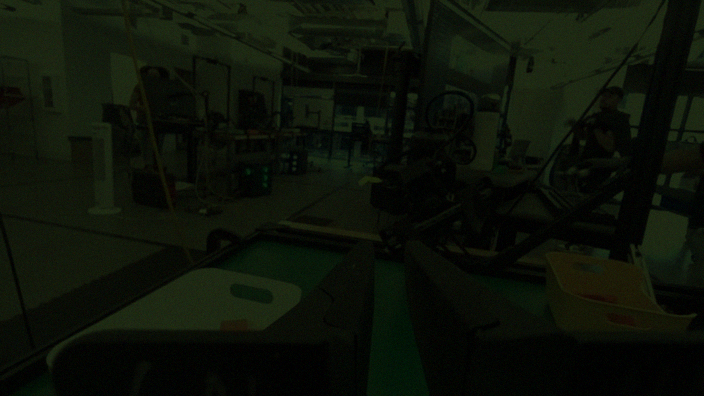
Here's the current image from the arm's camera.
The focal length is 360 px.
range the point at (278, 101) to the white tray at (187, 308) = 17.5ft
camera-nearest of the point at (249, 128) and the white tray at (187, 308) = the white tray at (187, 308)
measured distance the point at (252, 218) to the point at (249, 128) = 5.5ft
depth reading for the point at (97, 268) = 7.6ft
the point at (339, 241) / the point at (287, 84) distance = 16.6ft
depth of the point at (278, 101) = 17.7ft
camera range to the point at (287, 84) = 17.7ft
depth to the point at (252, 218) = 11.7ft
